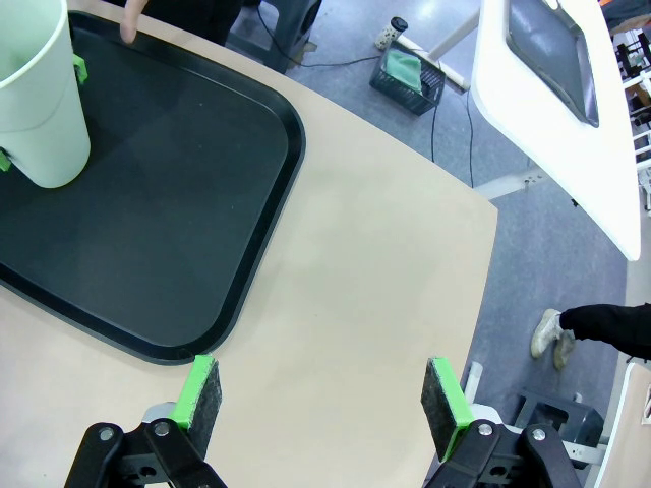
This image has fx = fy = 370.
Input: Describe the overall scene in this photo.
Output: A large black tray lies on a light beige table, with a pale green container standing at its left side. Two black gripper parts with bright green edges reach in from the bottom. Beyond the table are a grey floor with a basket and cables, a white table with a dark tray on it, and parts of people near the edges.
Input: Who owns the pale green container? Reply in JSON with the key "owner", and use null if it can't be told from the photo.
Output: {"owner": null}
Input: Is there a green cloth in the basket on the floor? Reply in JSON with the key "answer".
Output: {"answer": "yes"}
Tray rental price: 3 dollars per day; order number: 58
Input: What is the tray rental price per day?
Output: The tray rental price is 3 dollars per day.
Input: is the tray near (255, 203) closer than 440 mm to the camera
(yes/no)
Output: Yes
